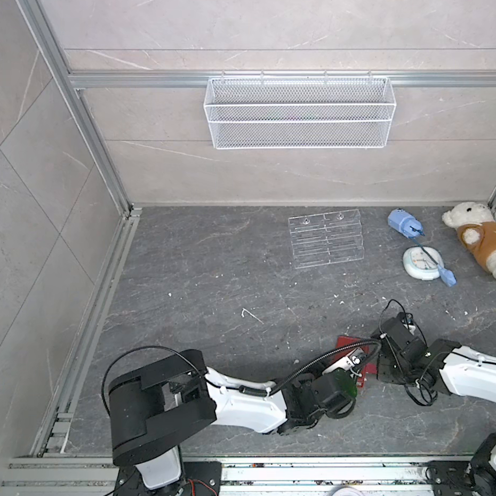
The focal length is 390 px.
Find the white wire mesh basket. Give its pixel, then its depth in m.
(240, 119), 0.956 m
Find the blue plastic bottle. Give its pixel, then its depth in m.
(406, 223), 1.105 m
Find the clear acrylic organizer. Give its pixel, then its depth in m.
(331, 237), 1.101 m
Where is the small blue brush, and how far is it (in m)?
(447, 275), 1.008 m
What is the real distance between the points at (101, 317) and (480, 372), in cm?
88.8
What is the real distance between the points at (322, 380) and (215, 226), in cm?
66.3
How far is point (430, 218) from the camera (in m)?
1.199
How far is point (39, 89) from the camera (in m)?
0.868
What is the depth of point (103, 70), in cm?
93.0
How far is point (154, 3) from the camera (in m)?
0.821
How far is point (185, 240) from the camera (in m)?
1.143
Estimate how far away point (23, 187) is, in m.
0.807
